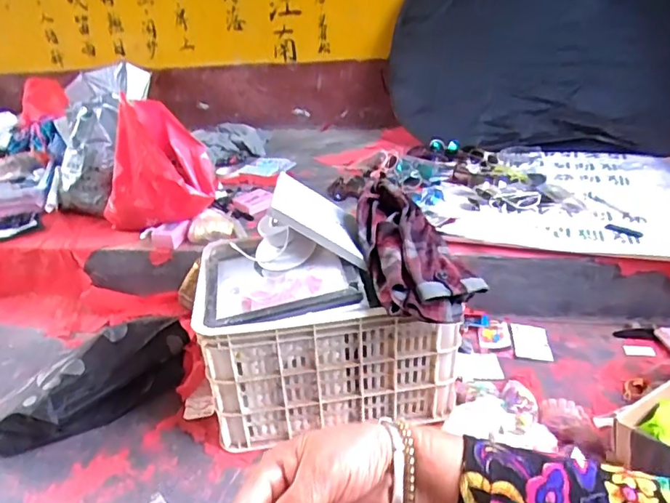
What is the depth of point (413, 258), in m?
0.950
